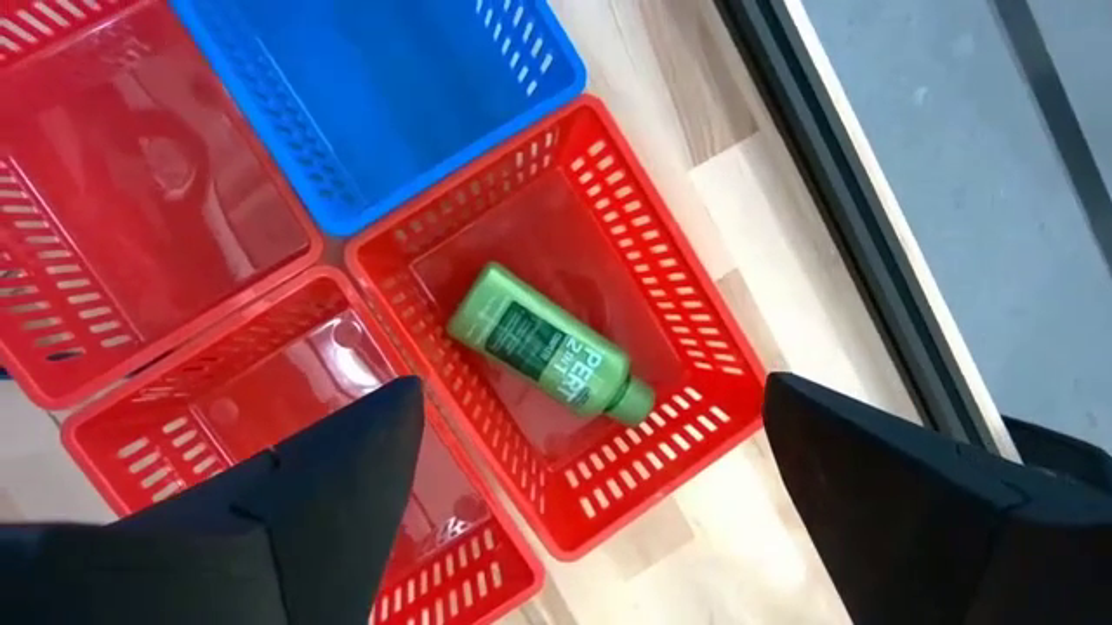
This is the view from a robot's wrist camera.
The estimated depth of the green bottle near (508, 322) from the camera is 24.2 centimeters.
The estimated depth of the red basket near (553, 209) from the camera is 26.8 centimeters.
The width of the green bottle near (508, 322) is 3.3 centimeters.
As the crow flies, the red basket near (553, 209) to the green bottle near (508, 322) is 6.2 centimeters.
